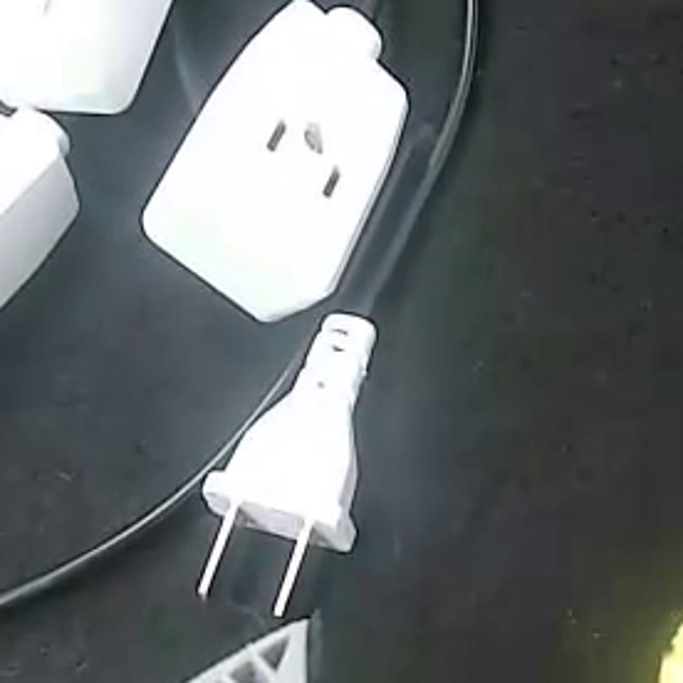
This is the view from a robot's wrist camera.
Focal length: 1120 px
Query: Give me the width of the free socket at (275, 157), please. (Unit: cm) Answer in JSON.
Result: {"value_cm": 3.2}
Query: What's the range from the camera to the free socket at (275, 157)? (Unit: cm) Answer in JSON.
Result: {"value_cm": 18.4}
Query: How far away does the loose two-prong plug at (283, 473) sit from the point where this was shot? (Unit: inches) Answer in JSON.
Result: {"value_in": 6.9}
